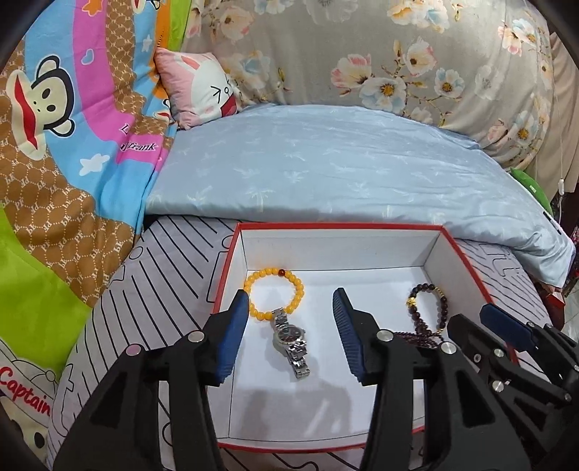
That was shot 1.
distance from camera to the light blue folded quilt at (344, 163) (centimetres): 40.4
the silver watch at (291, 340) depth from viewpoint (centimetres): 16.2
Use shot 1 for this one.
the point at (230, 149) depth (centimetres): 44.8
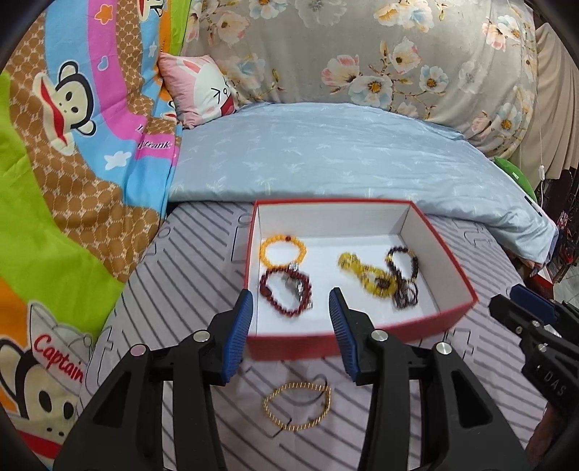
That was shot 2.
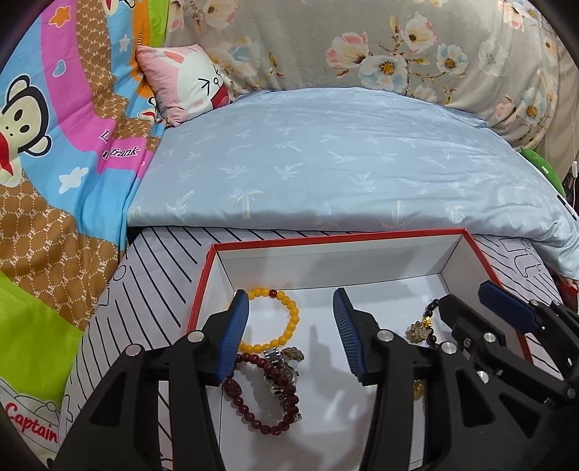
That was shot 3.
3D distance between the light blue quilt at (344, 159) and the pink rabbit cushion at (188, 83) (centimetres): 61.8
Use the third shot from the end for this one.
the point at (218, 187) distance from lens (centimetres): 31.6
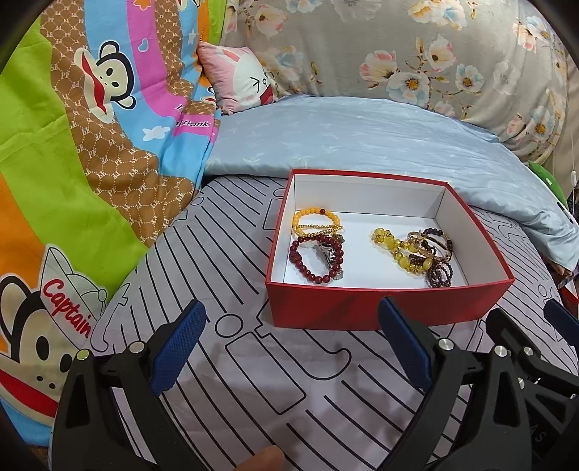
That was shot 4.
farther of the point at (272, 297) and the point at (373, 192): point at (373, 192)
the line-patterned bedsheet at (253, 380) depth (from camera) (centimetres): 14.7
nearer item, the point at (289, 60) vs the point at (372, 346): point at (372, 346)
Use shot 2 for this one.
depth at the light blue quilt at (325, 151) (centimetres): 49.8
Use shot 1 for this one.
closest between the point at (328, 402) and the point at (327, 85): point at (328, 402)
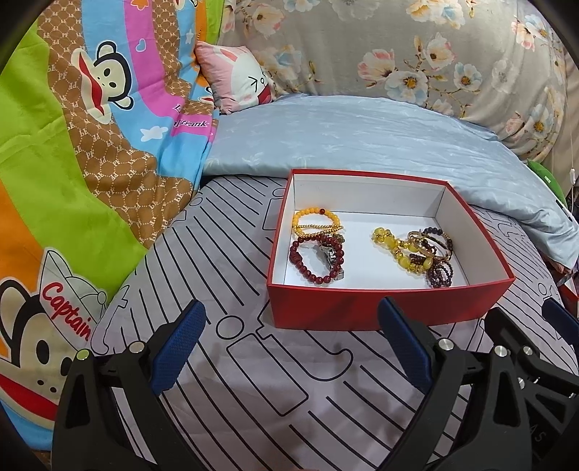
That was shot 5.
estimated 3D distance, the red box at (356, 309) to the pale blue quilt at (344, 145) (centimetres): 36.5
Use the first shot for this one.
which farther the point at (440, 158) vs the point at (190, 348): point at (440, 158)
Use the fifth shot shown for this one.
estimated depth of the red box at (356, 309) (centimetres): 14.9
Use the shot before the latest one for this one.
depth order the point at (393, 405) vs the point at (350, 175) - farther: point at (350, 175)
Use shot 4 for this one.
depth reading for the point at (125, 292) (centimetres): 20.6
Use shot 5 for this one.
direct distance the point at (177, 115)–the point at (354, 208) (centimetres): 46.9
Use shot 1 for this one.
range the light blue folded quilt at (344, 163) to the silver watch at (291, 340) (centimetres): 34.4
